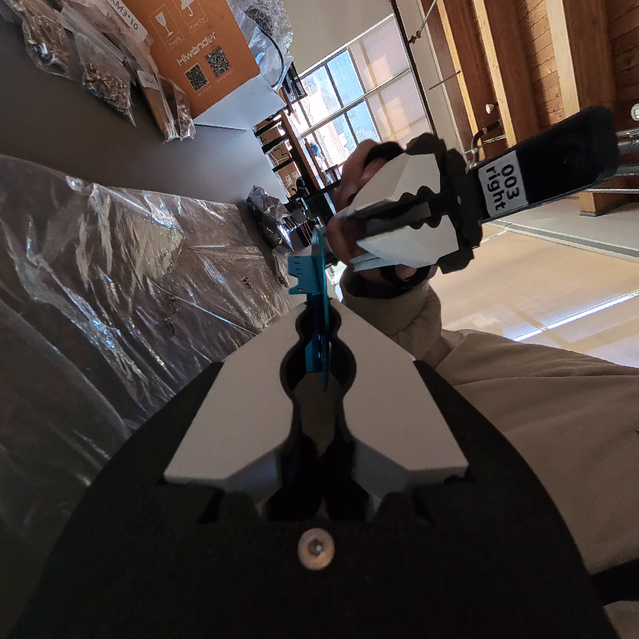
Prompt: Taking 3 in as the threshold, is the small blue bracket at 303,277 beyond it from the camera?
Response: yes

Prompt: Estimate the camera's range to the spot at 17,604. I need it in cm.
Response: Looks like 7.4 cm.

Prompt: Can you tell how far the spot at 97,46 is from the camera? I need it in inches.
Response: It's roughly 7.9 in from the lens.

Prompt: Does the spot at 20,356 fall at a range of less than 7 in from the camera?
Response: yes

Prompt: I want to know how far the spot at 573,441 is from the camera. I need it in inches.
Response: Roughly 9.8 in from the viewpoint.

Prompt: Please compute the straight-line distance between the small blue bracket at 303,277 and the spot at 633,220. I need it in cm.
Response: 411.2 cm or so.

